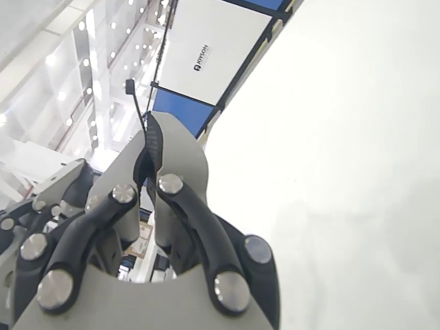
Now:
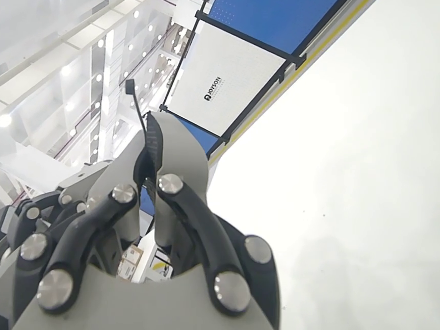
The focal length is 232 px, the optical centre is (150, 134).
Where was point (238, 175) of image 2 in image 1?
[225, 146]
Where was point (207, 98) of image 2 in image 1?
[196, 68]
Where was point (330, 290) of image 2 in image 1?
[300, 251]
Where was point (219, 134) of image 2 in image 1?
[214, 104]
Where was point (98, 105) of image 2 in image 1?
[90, 91]
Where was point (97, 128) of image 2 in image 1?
[93, 114]
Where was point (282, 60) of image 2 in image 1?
[268, 17]
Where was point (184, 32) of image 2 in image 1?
[167, 1]
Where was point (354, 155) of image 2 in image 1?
[321, 118]
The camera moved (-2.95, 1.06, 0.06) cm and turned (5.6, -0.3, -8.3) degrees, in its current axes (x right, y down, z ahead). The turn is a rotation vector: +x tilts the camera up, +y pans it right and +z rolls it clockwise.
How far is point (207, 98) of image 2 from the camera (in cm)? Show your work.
In image 1: (196, 68)
Lens distortion: small
Corrected for the turn = (196, 68) rotated by (-5.6, 0.3, 8.3) degrees = (204, 99)
Shift in x = 204 − 207 = -3 px, too small to triangulate
Depth ≈ 290.1 cm
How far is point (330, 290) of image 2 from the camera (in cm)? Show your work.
In image 1: (300, 251)
Lens distortion: small
Corrected for the turn = (300, 251) rotated by (-5.6, 0.3, 8.3) degrees = (290, 304)
Shift in x = 290 − 330 = -40 px
Pixels from centre = 290 − 150 = 140 px
Depth = (focal length × move right − pixels from centre × move ahead) / shift = (232 × (-2.95) − 140 × 0.06) / (-40) = (-684.4 − 8.4) / (-40) = -692.8 / (-40) = 17.3 cm
